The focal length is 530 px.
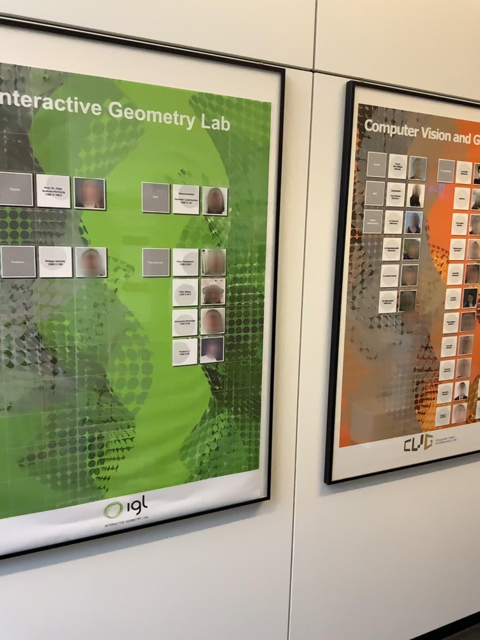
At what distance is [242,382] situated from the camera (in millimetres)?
1595

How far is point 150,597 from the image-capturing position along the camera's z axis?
5.25 ft

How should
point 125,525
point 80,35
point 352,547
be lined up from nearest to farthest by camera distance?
1. point 80,35
2. point 125,525
3. point 352,547

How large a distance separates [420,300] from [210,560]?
1.11m

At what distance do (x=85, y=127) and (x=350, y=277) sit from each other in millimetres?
907

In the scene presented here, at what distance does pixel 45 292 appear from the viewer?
51.7 inches

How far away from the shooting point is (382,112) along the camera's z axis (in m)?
1.68

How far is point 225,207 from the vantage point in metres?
1.49

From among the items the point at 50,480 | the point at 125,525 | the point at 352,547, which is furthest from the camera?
the point at 352,547

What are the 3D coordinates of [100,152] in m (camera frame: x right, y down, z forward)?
(-0.34, -0.40, 1.32)

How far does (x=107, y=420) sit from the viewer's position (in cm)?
143

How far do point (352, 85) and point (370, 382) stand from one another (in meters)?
0.96

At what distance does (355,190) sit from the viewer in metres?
1.67

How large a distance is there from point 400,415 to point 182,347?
89 cm

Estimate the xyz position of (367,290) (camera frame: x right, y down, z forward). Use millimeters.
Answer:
(424, -76, 1760)

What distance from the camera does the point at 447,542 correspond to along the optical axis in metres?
2.17

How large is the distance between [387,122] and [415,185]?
0.23 meters

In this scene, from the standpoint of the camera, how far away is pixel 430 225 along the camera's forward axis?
183cm

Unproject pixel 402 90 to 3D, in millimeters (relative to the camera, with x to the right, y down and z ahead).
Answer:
(526, -718, 1717)

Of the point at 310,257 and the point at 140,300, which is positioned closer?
the point at 140,300

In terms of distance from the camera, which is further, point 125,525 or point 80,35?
point 125,525

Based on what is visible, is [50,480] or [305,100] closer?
[50,480]

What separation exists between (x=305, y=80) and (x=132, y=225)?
675mm
